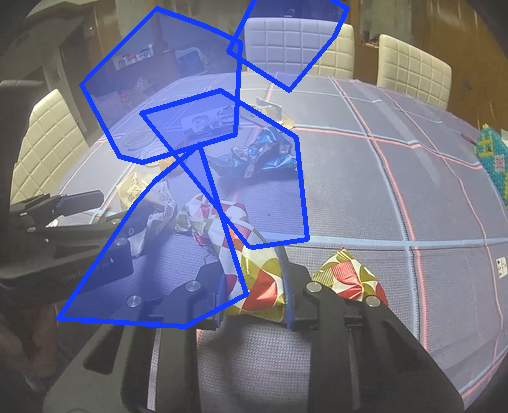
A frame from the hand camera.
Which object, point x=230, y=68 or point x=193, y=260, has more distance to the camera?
point x=230, y=68

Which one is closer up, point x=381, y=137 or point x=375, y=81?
point x=381, y=137

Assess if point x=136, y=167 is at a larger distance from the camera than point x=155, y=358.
yes

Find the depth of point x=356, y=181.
17.3 cm

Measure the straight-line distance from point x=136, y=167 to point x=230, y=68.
407.5 cm

